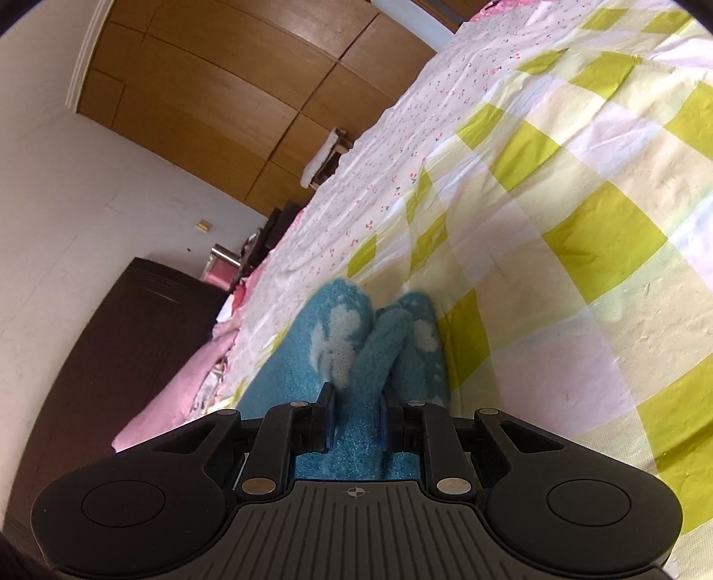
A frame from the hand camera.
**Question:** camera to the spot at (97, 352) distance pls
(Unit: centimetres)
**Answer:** Around 110.3 cm.

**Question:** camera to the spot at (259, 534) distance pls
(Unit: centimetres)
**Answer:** Around 4.4 cm.

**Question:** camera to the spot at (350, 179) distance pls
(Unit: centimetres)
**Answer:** Around 73.4 cm.

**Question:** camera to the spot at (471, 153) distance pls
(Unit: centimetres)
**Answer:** Around 28.7 cm.

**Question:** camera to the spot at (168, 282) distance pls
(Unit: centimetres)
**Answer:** Around 148.1 cm.

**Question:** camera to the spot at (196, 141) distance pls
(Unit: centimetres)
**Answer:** Around 195.4 cm.

